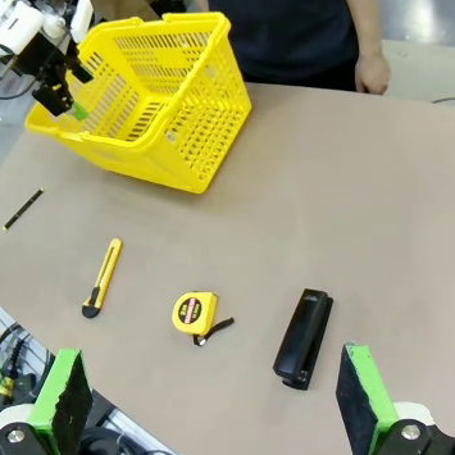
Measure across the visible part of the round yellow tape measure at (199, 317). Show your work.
Actual span ~ 6.8 cm
Edge pixels: (184, 295), (212, 334)
Span in the image = sqrt((212 - 184)**2 + (334 - 295)**2) = 48 px
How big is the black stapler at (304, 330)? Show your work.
Actual span ~ 11.7 cm
Edge pixels: (288, 385), (316, 290)
Span in the image = sqrt((316 - 288)**2 + (385 - 290)**2) = 99 px
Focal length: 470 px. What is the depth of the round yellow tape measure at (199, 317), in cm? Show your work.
Distance = focal length * actual span / span in the image = 470 * 6.8 / 48 = 66.6 cm
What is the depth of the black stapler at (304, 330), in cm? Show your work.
Distance = focal length * actual span / span in the image = 470 * 11.7 / 99 = 55.5 cm
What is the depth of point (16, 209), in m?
1.031
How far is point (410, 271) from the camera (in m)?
0.534
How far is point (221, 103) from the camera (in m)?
0.710
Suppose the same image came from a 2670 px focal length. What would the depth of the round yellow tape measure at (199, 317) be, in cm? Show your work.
Distance = focal length * actual span / span in the image = 2670 * 6.8 / 48 = 378.2 cm
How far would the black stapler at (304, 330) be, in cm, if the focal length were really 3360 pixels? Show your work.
Distance = focal length * actual span / span in the image = 3360 * 11.7 / 99 = 397.1 cm
